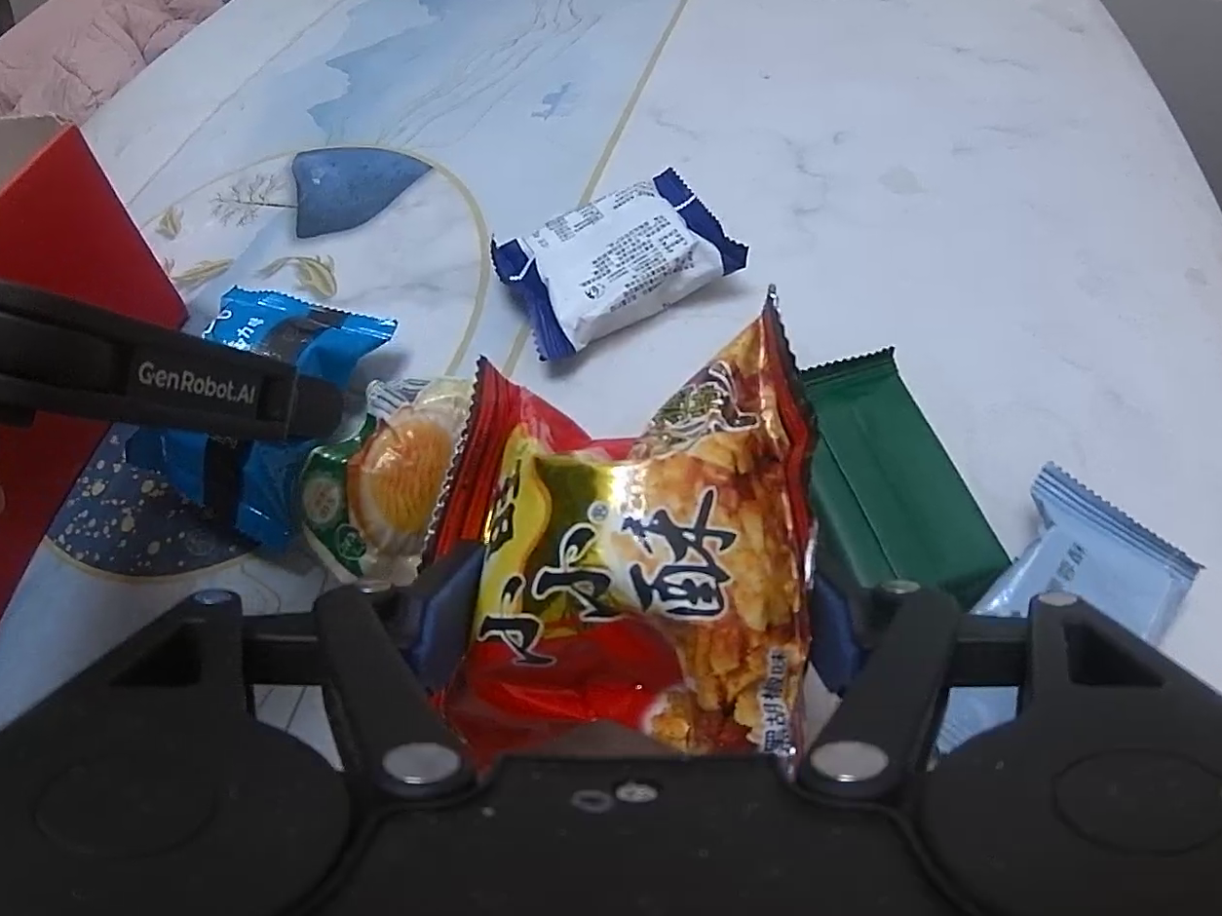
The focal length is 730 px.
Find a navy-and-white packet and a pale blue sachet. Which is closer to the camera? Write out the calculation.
Navy-and-white packet: pixel (621, 258), depth ~ 25.4 cm
Pale blue sachet: pixel (1093, 570), depth ~ 16.1 cm
Depths: 16.1 < 25.4
Closer to the camera: pale blue sachet
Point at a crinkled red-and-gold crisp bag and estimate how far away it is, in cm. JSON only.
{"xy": [645, 541], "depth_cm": 11.7}
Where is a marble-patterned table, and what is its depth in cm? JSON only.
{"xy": [898, 112], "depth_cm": 33.2}
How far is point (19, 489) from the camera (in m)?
0.20
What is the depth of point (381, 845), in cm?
4.6
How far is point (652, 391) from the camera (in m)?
0.24
